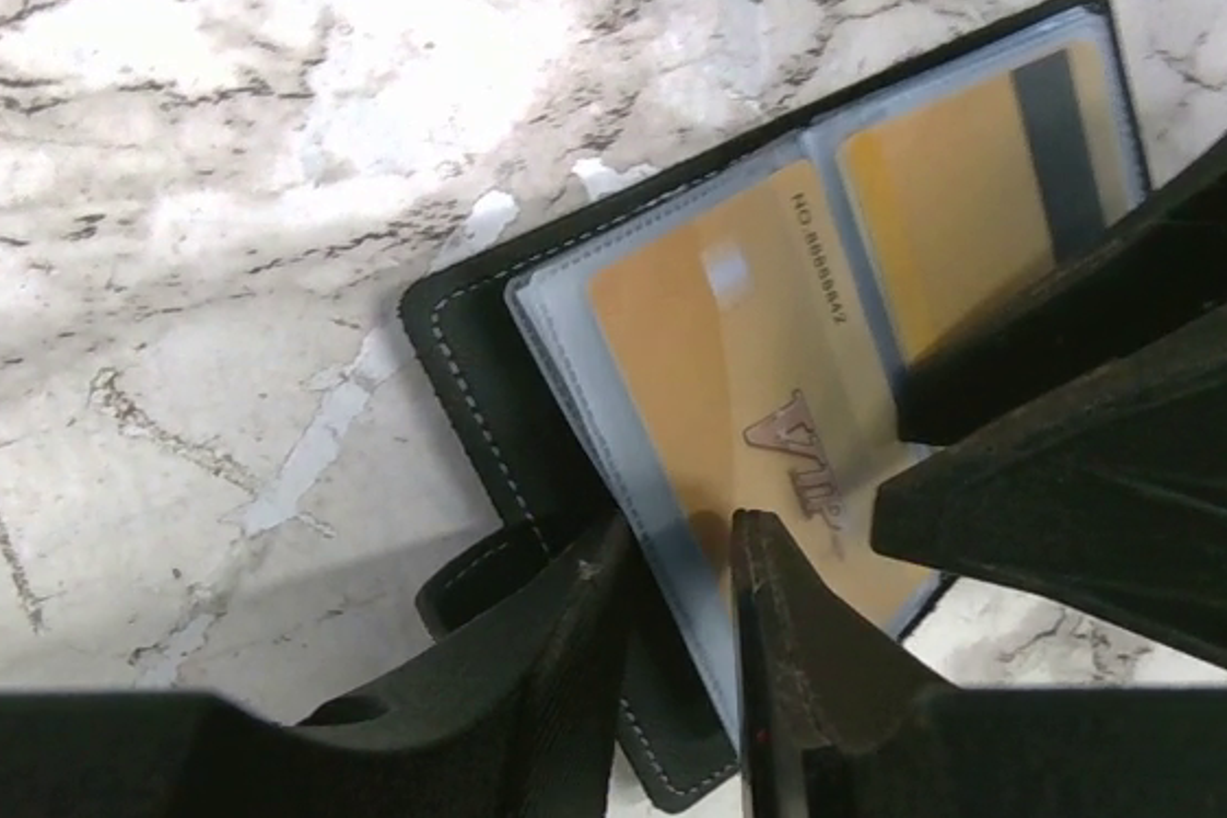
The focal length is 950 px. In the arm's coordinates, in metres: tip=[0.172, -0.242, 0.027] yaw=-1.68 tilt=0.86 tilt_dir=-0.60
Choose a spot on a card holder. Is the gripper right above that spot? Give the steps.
Card holder: pixel (543, 482)
Going straight down, the gripper lands at: (671, 524)
Offset right in the picture ≈ -0.019 m
Offset up in the picture ≈ 0.007 m
Picture right, in the arm's axes = (cos(yaw), sin(yaw)) = (cos(-1.68), sin(-1.68)) = (-0.109, -0.994)
Picture up, in the arm's axes = (-sin(yaw), cos(yaw)) = (0.994, -0.109)
Move = offset right × picture right + offset up × picture up = -0.019 × (-0.109, -0.994) + 0.007 × (0.994, -0.109) = (0.009, 0.018) m
Goal = tip + move = (0.172, -0.242) + (0.009, 0.018) = (0.181, -0.224) m
Length of the move = √(0.009² + 0.018²) = 0.02012 m
Lined up (within 0.02 m)? 0.02012 ≥ 0.02, so no
